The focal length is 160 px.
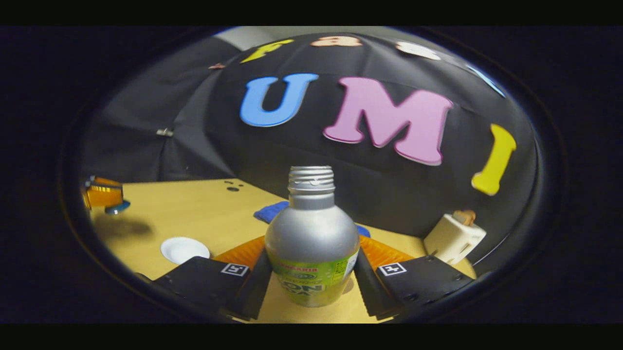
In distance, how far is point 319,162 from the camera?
50.0 centimetres

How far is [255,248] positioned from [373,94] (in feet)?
1.61

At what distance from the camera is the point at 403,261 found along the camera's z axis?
6.9 centimetres

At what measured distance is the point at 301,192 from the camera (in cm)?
8.7

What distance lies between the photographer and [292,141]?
0.51 metres

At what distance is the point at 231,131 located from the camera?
0.54 m

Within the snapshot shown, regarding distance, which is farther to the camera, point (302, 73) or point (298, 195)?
point (302, 73)

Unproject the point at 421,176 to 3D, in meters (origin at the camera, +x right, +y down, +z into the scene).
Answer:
(0.330, -0.008, 0.383)

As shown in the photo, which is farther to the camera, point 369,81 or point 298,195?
point 369,81

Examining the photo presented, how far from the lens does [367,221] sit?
50.9 cm

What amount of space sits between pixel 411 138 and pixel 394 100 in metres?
0.13

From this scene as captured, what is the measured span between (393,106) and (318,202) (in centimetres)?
43.7

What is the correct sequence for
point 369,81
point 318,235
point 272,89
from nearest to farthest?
1. point 318,235
2. point 369,81
3. point 272,89

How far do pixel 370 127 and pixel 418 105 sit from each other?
18.1cm

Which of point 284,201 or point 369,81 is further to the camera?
point 284,201

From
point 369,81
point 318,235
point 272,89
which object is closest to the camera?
point 318,235

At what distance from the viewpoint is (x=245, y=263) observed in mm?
77

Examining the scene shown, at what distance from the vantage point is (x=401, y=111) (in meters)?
0.35

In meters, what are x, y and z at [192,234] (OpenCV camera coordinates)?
(-0.265, 0.139, 0.242)

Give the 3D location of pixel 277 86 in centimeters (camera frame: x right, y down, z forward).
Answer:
(-13.0, -38.7, 46.0)

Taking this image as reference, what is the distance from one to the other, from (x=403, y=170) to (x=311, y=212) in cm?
41.8

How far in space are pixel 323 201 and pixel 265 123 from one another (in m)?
0.53

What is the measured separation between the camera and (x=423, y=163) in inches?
14.52
